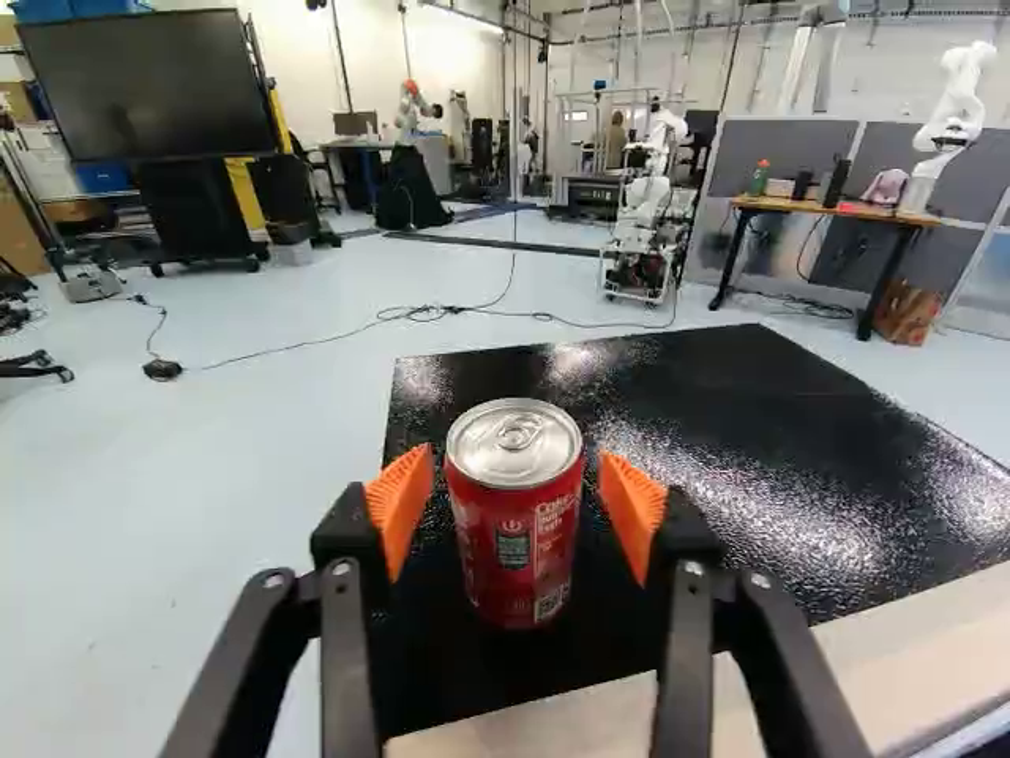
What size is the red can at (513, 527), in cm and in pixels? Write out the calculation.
Actual size ≈ 12.1 cm
Opposite edges: (513, 398), (513, 627)
Apparent size = 627 - 398 = 229 px
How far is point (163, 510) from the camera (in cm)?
120.5
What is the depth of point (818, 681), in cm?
8.7
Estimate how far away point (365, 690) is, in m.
0.086
